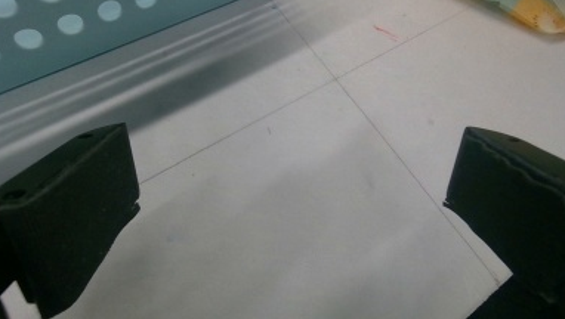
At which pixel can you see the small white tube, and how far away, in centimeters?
Not visible
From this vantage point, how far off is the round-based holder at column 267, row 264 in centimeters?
Not in frame
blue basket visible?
Yep
